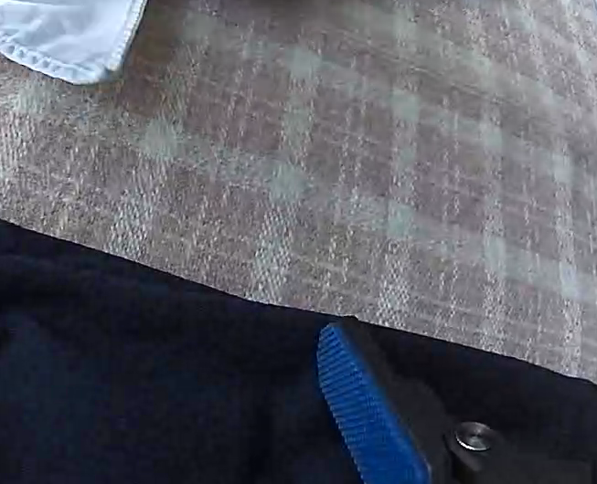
### Estimate the distance between the camera and the spot at pixel (116, 140). Report lengths in centimeters. Round it. Number only.
17

### Along the viewing direction, how far away is the spot at pixel (282, 144), in centimeters? Round it. Number only.
19

### By how much does the camera's distance to the spot at pixel (111, 113) exceed its distance to the spot at pixel (190, 368), in centimeters? Round it. Number only.
5

### Is the spot at pixel (562, 163) nearer the camera than the spot at pixel (18, 410), or is it the reverse?
spot at pixel (18, 410)

### What's the range from the camera to the spot at pixel (150, 84), in centimeters? Round it. Number only.
18

